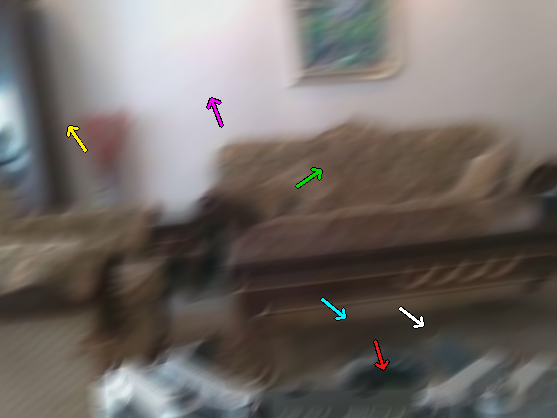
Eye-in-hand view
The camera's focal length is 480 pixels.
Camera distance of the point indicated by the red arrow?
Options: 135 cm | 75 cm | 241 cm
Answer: 135 cm
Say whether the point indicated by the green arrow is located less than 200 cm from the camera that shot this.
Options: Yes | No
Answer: No
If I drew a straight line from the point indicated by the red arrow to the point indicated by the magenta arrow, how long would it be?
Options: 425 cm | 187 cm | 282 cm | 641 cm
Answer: 282 cm
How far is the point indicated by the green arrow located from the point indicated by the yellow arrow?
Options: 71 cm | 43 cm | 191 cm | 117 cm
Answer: 191 cm
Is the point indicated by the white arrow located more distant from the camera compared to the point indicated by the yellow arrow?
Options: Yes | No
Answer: No
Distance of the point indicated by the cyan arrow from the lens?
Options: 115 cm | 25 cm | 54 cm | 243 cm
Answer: 243 cm
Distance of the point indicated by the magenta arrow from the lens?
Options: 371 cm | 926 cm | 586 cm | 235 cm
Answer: 371 cm
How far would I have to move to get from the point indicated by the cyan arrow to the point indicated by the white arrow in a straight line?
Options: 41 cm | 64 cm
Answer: 41 cm
